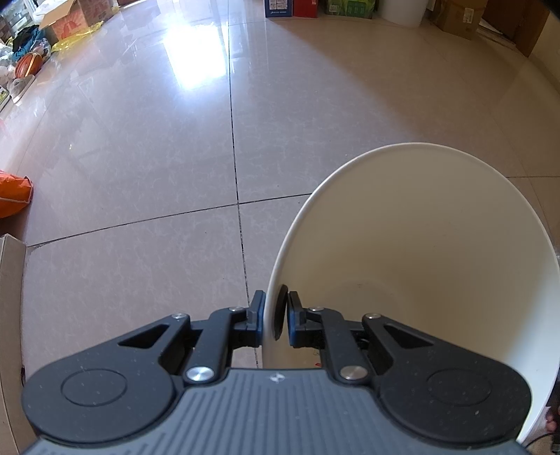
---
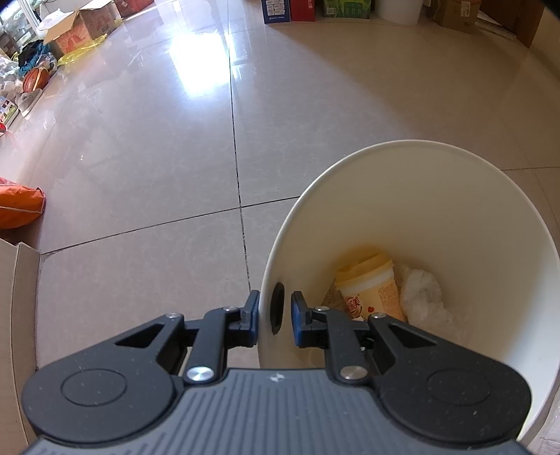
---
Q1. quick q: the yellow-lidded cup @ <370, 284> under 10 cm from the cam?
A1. no

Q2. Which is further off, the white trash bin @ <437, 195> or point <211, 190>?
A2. point <211, 190>

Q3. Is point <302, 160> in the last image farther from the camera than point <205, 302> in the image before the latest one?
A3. yes

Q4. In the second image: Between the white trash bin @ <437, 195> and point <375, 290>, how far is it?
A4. ~16.1 cm

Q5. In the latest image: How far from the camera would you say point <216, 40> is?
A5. ~77.5 cm

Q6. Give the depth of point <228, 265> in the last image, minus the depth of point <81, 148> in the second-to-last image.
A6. -10.4 cm

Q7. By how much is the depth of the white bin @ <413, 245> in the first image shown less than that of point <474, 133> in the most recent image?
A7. 31.3 cm

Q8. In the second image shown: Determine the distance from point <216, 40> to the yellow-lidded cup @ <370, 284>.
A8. ~100.3 cm

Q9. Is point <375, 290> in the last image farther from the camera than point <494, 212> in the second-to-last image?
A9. yes

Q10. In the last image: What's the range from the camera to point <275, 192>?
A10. ~48.6 cm

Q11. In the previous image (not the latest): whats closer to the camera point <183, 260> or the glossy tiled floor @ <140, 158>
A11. point <183, 260>

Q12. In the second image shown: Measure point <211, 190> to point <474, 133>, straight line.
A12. ~67.8 cm

